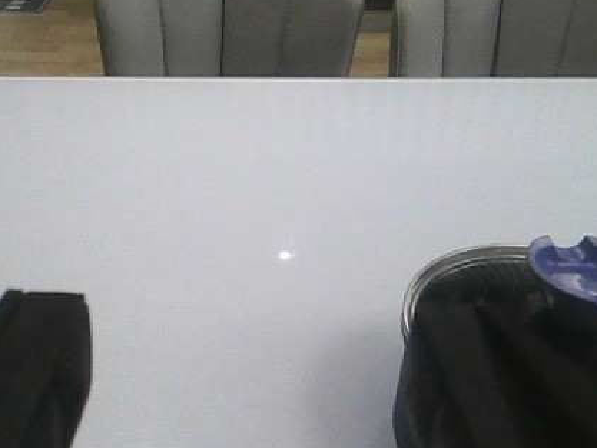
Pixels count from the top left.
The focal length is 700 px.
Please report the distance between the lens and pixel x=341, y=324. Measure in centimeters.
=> 51.6 centimeters.
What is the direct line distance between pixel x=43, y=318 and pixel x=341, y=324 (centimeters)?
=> 43.0 centimeters.
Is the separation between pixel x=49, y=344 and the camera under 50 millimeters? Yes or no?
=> No.
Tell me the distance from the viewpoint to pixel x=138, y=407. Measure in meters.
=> 0.439 meters.
